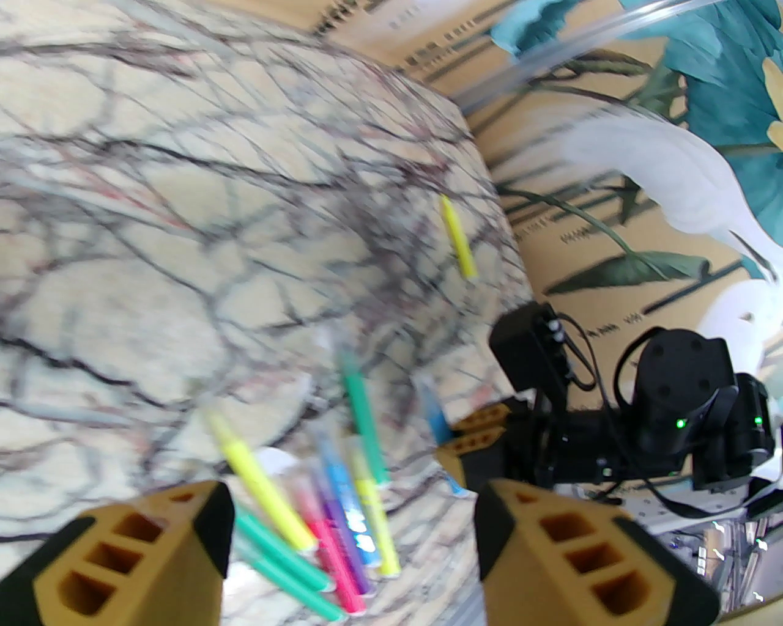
Say whether the arm needs to shift left or right to align with the yellow pen at (237, 453). Answer in a sentence.
Aligning the TCP with the yellow pen at (237, 453) requires a shift to the left.
If the gripper moves 5 centimetres in the direction it points, is it still short of the yellow pen at (237, 453), or not? True or false?
True
